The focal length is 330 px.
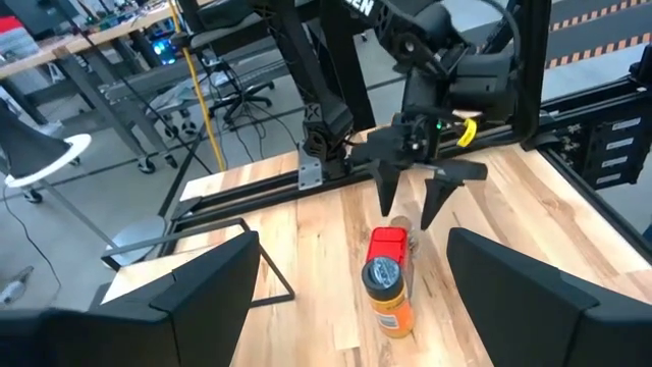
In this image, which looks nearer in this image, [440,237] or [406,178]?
[440,237]

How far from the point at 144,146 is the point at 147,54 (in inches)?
28.60

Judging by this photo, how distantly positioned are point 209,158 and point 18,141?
117.4 cm

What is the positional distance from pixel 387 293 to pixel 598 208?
354mm

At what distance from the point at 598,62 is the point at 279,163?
84.40 inches

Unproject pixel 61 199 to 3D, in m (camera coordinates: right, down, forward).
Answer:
(-1.380, 0.065, 1.686)

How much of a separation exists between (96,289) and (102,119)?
1737 mm

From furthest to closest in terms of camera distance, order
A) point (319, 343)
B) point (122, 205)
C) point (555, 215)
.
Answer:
point (122, 205) → point (555, 215) → point (319, 343)

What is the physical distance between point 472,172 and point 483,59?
0.13 meters

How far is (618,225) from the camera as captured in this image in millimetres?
441

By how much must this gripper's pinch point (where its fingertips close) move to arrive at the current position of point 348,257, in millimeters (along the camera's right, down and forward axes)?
(22, 95, 423)

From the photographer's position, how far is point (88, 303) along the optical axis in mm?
1686

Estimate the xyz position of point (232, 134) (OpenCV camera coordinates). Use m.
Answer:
(-0.789, -0.433, 2.715)

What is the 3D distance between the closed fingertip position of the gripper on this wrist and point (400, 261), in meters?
0.31

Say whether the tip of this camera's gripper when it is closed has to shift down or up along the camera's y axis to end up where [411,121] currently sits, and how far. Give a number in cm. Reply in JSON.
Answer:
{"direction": "up", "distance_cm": 10.0}

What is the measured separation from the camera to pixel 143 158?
2.57 metres

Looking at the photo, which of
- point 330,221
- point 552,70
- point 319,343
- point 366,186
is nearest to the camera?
point 319,343

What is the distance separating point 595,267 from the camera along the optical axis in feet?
1.34

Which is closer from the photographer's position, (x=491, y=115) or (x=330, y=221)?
(x=491, y=115)

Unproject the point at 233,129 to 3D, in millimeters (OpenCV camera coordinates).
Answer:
(-789, -472, 2743)

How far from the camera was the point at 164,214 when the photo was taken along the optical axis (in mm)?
2101

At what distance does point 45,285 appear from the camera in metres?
1.89

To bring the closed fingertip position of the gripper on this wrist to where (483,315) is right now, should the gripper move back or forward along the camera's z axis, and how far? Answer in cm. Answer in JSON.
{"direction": "back", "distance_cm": 2.3}

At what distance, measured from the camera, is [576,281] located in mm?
68

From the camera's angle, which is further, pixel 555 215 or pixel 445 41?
pixel 555 215

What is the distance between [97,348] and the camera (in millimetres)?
41

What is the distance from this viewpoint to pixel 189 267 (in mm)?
75
